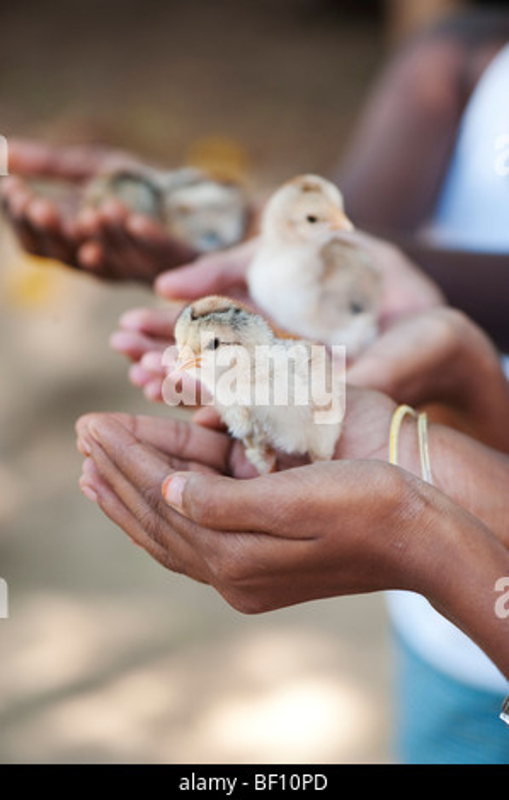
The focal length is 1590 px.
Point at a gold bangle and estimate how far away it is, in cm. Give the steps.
Location: (421, 440)
Opposite edges: (400, 405), (428, 482)
Apparent span = √((428 - 400)² + (482 - 405)²) = 82 px
Actual span ≈ 3.9 cm
Depth = focal length · actual span / apparent span = 1590 · 3.9 / 82 = 75.6 cm
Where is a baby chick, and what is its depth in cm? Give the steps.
Location: (315, 268)
Opposite edges: (285, 184), (349, 356)
Apparent span = √((349 - 285)² + (356 - 184)²) = 184 px
Actual span ≈ 10.1 cm
Depth = focal length · actual span / apparent span = 1590 · 10.1 / 184 = 87.3 cm
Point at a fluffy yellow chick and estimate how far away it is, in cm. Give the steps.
Location: (261, 382)
Opposite edges: (184, 308), (334, 448)
Apparent span = √((334 - 184)² + (448 - 308)²) = 205 px
Actual span ≈ 9.1 cm
Depth = focal length · actual span / apparent span = 1590 · 9.1 / 205 = 70.6 cm
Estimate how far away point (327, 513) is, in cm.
67.7
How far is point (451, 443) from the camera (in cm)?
76.1
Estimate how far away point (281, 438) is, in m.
0.726
